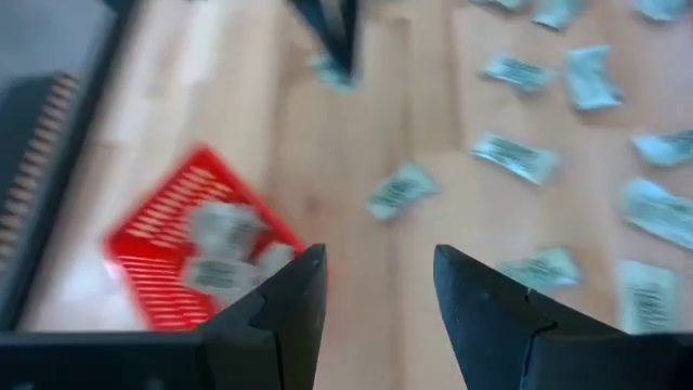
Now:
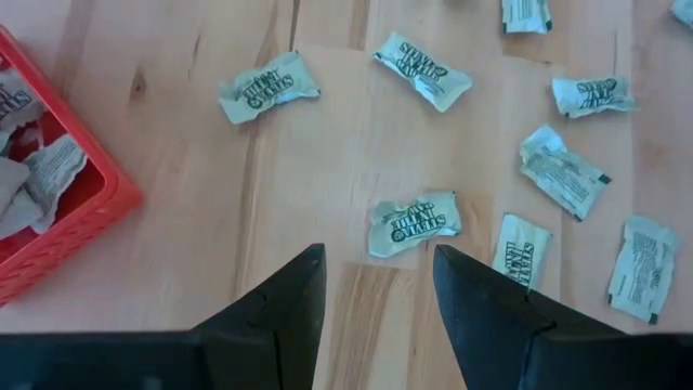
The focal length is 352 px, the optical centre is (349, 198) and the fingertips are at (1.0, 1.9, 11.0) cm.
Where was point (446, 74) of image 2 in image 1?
[536, 154]
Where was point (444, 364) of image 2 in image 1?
out of view
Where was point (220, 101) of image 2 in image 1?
[367, 206]
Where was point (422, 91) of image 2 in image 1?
[519, 172]
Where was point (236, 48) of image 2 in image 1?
[371, 167]
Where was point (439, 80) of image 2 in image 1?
[530, 161]
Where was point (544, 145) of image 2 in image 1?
[644, 194]
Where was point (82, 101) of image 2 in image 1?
[281, 221]
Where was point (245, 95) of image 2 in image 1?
[384, 199]
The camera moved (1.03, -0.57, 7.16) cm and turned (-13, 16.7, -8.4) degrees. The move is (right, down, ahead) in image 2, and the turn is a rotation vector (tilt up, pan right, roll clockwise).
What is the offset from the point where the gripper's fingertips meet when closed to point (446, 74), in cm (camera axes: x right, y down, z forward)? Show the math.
In image 1: (536, 154)
Lens distortion: small
Without the rotation = (536, 154) rotated by (13, -16.7, 8.4) degrees = (434, 98)
Parallax in y = 98 - 74 = 24 px
Pixels from centre = 98 - 198 = -100 px
Depth = (focal length * move down - pixels from centre * move ahead) / parallax = (352 * (-0.57) - (-100) * 7.16) / 24 = (-200.64 - (-716)) / 24 = 515.36 / 24 = 21.5 cm
Right of the camera = (x - centre x) * depth / focal length = (446 - 349) * 21.5 / 352 = 5.9 cm
Down from the camera = (y - centre y) * depth / focal length = (74 - 198) * 21.5 / 352 = -7.6 cm
From the fingertips = (right, down, depth) - fingertips = (5.9, -7.6, 21.5) - (1.0, 1.9, 11.0) = (4.9, -9.5, 10.5) cm
Is that point where the fingertips would close? no
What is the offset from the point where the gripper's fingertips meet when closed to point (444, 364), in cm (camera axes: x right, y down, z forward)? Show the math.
In image 1: out of view, so can't triangulate
Depth ~ 19.1 cm
Right of the camera = (x - centre x) * depth / focal length = (444 - 349) * 19.1 / 352 = 5.2 cm
Down from the camera = (y - centre y) * depth / focal length = (364 - 198) * 19.1 / 352 = 9.0 cm
From the fingertips = (right, down, depth) - fingertips = (5.2, 9.0, 19.1) - (1.0, 1.9, 11.0) = (4.2, 7.1, 8.1) cm
Is that point where the fingertips would close? no
